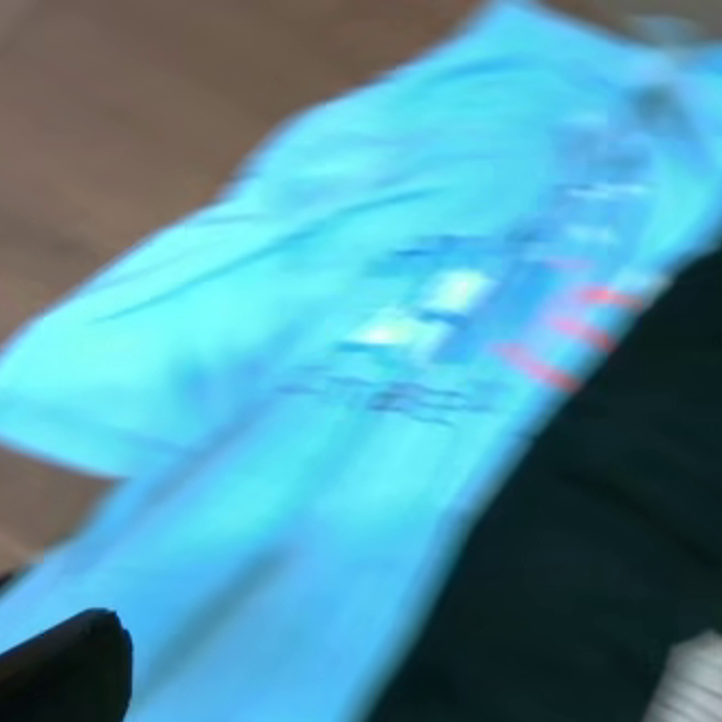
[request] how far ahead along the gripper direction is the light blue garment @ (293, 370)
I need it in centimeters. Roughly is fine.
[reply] 21 cm
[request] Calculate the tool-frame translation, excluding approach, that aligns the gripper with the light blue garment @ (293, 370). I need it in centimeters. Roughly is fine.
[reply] 8 cm to the left, then 5 cm down
